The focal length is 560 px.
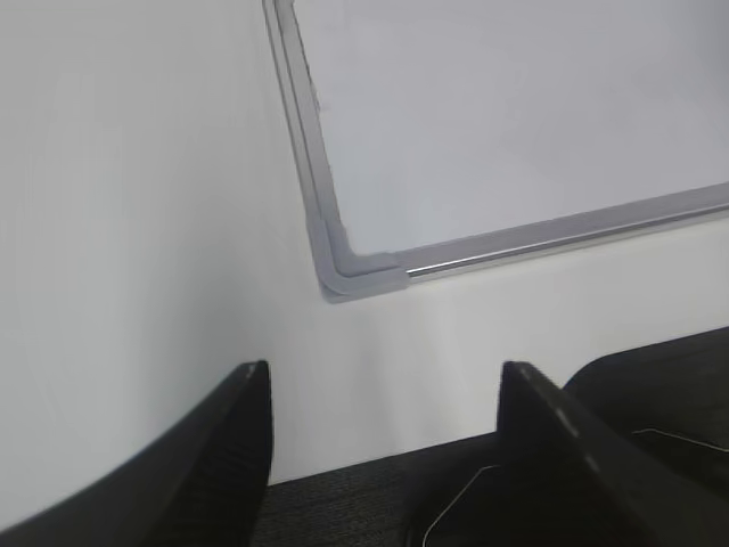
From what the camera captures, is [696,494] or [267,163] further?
[267,163]

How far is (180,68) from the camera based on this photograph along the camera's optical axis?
0.353m

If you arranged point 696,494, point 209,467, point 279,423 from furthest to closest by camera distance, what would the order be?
point 279,423
point 209,467
point 696,494

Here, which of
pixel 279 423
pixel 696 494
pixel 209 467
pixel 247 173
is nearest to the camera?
pixel 696 494

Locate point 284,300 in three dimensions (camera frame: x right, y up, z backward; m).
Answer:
(-0.045, -0.025, -0.312)

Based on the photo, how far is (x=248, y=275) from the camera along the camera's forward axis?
31.6cm

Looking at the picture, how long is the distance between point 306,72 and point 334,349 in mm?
170

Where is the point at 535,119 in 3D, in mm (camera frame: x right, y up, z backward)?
(102, 81, -335)

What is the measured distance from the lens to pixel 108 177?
13.10 inches

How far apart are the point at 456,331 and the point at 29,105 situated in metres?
0.291

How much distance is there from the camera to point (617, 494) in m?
0.079

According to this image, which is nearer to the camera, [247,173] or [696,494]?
[696,494]

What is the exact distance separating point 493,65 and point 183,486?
0.320 meters

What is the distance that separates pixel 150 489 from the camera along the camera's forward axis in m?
0.076

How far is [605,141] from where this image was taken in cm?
33.1

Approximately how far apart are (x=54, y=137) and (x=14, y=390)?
148 millimetres

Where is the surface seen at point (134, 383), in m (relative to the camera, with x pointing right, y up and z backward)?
(-0.122, -0.068, -0.300)

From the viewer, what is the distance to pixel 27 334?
0.308m

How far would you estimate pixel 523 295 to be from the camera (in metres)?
0.312

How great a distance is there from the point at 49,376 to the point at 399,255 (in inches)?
7.80

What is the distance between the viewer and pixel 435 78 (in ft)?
1.128

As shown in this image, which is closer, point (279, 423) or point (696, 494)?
point (696, 494)

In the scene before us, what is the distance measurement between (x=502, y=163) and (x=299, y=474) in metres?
0.205
